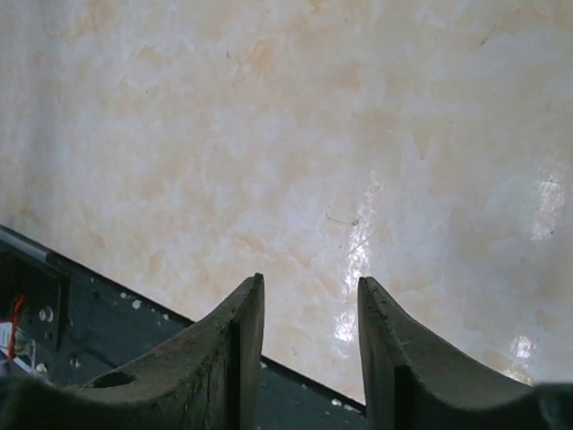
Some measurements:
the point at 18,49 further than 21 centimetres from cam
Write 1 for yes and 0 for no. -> 1
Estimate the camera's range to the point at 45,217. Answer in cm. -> roughly 46.3 centimetres
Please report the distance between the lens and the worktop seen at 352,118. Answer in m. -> roughly 0.247 metres
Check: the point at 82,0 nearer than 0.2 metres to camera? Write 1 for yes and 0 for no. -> 0
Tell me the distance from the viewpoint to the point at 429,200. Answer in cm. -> roughly 22.1 centimetres
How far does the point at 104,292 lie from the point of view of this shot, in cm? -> roughly 40.1 centimetres
